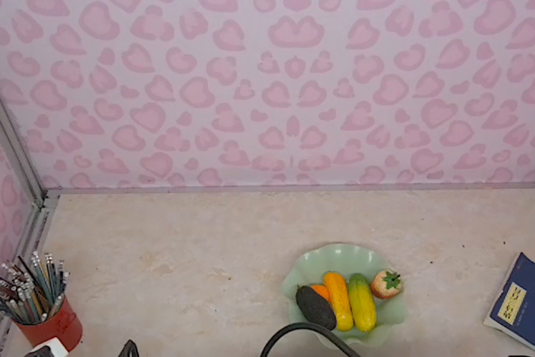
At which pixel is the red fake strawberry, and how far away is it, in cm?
(387, 283), 96.4 cm
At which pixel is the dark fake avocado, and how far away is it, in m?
(309, 300), 0.965 m
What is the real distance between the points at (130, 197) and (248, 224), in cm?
28.7
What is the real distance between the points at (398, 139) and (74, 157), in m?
0.723
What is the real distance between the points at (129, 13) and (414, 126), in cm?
61.3
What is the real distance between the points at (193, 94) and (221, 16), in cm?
17.0
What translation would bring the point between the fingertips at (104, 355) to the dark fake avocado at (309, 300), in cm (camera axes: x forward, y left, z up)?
23.4, -29.9, 4.6
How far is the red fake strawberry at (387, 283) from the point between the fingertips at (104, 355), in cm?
50.4
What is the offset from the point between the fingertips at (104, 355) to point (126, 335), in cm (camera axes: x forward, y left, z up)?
26.9, 4.0, -2.3
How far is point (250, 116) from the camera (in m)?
1.124
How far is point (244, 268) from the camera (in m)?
1.098
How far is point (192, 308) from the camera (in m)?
1.037
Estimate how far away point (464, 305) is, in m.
1.040
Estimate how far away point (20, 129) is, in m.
1.137
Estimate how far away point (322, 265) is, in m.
1.045
